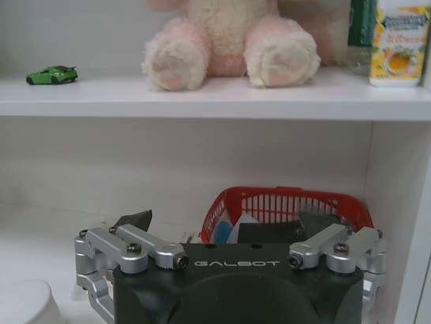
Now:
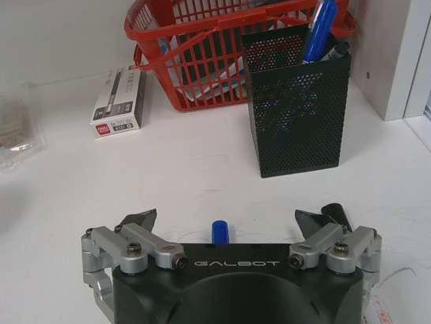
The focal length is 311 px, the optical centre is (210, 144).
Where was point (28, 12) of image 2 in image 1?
[142, 175]
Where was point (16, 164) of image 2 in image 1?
hidden
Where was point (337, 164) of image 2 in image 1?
out of view
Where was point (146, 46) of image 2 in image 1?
hidden
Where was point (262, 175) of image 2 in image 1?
out of view
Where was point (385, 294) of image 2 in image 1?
out of view
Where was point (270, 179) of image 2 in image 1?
out of view
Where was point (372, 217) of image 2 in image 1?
out of view
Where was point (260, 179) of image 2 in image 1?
out of view
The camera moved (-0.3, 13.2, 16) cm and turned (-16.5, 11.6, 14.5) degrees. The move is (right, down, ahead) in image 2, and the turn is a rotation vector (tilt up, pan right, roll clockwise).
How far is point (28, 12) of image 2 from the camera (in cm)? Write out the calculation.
Match in image 1: (142, 175)
Lens distortion: small
Corrected for the turn = (142, 175) rotated by (16.5, -11.6, -14.5) degrees = (71, 110)
Parallax in y = 110 - 12 = 98 px
Pixels from centre = 110 - 144 = -34 px
Depth = (focal length · move down - pixels from centre · move ahead) / parallax = (311 · 13.2 - (-34) · 16) / 98 = (4105.2 - (-544)) / 98 = 4649.2 / 98 = 47.4 cm
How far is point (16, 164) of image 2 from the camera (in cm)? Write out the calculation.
Match in image 1: hidden, so can't triangulate
Depth ≈ 37.8 cm
